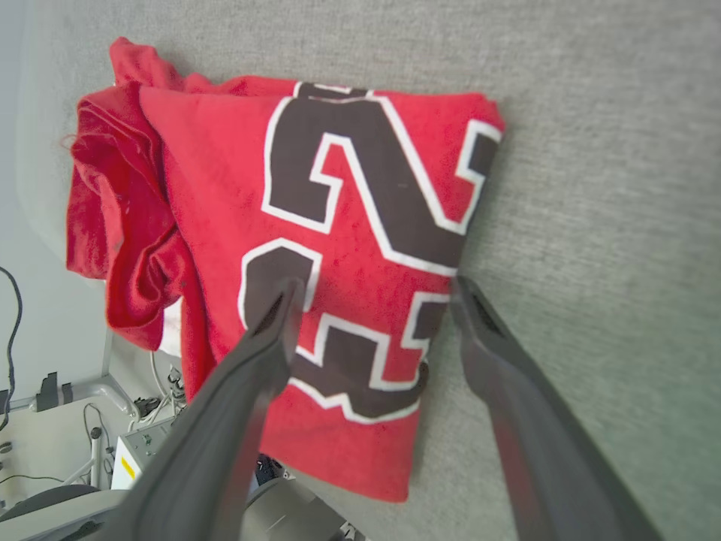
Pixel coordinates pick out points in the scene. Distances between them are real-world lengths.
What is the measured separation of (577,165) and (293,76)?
116 mm

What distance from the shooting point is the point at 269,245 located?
0.387 ft

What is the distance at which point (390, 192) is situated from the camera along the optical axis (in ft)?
0.320

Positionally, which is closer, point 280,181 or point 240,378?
point 240,378

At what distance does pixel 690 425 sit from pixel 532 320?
4.5 centimetres

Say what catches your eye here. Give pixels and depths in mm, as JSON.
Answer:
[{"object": "garment", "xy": [231, 173], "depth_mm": 130}]

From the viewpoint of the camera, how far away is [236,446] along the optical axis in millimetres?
65

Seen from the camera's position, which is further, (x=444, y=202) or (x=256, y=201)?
(x=256, y=201)

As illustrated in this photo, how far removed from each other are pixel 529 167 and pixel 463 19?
52mm

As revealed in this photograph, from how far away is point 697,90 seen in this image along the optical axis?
0.080 m

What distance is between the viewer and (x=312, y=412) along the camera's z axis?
12.6 centimetres

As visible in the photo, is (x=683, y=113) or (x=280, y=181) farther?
(x=280, y=181)

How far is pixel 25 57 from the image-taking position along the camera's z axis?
0.398 metres

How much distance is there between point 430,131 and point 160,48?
206 millimetres

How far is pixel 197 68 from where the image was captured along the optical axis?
0.633 feet

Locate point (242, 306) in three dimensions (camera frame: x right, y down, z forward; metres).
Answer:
(-0.040, 0.012, 0.126)

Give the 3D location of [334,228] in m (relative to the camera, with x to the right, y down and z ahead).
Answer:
(-0.007, -0.012, 0.105)

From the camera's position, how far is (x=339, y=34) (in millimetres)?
137
